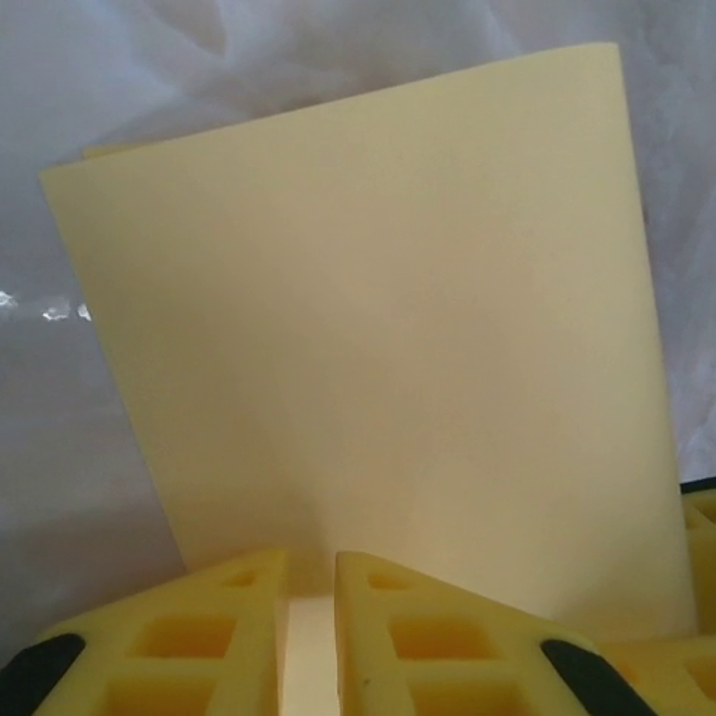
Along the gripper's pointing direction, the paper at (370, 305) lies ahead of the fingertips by 0.013 m.
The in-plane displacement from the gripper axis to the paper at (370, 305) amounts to 0.008 m to the right and 0.041 m up.
